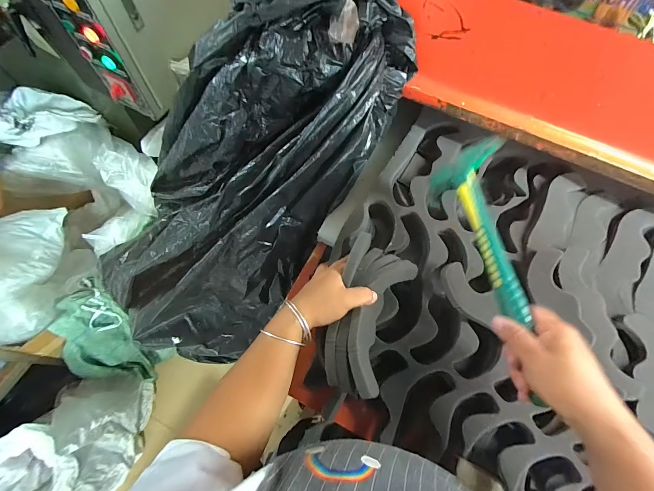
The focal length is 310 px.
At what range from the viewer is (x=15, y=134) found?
98.7 centimetres

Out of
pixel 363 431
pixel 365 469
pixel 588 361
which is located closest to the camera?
pixel 365 469

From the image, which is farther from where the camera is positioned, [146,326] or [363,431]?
[146,326]

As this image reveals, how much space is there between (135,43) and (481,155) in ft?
2.55

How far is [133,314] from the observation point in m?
0.62

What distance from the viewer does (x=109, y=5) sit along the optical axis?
623 mm

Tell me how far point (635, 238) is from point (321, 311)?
49.3 centimetres

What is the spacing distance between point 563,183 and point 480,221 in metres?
0.25

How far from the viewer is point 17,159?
103.5 centimetres

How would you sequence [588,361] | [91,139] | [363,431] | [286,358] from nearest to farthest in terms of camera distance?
1. [588,361]
2. [286,358]
3. [363,431]
4. [91,139]

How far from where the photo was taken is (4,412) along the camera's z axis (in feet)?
3.02

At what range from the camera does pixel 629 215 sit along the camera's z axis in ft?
1.62

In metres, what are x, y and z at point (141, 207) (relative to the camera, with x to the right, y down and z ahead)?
(-0.591, -0.122, 0.998)

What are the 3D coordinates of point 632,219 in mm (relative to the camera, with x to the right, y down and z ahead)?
(479, -40, 490)

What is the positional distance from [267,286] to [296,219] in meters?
0.14

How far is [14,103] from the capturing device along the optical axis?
0.99 meters

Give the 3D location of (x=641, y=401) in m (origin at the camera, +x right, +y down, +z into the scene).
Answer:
(0.392, 0.194, 0.390)

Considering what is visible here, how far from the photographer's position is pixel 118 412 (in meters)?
1.05

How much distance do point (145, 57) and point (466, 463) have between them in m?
1.00

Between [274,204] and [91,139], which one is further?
[91,139]

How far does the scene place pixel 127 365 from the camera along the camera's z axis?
1.14 metres

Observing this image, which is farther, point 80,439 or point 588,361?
point 80,439

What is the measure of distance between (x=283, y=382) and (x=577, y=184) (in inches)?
21.85
